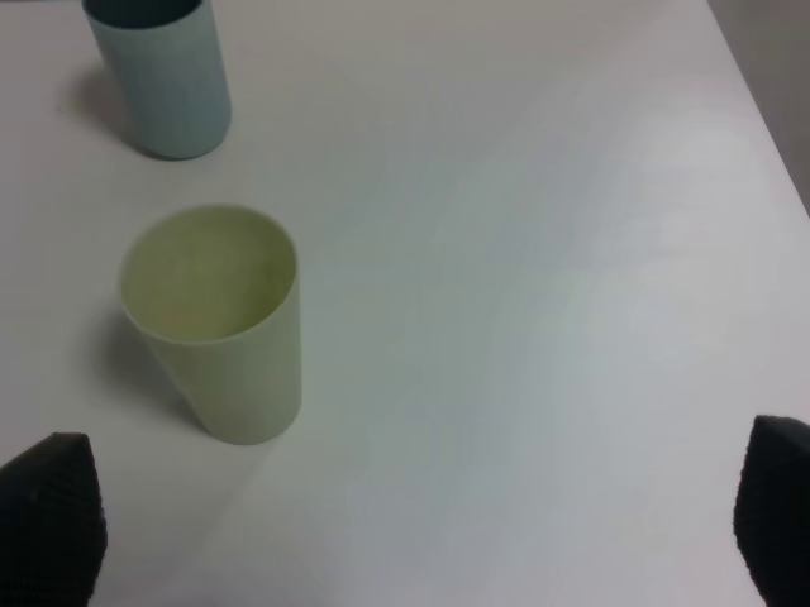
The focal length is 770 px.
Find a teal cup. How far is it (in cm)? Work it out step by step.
Pixel: (158, 44)
Endpoints: (118, 83), (221, 62)
Span in pixels = √((221 − 118)² + (83 − 62)²) = 105 px
True span ≈ 6.1 cm
Depth = focal length × true span / span in pixels = 770 × 6.1 / 105 = 44.7 cm
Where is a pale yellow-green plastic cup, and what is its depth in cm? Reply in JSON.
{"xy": [209, 277], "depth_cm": 36.7}
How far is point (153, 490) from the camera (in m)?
0.383
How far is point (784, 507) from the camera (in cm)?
11.1
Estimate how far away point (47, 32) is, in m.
0.587
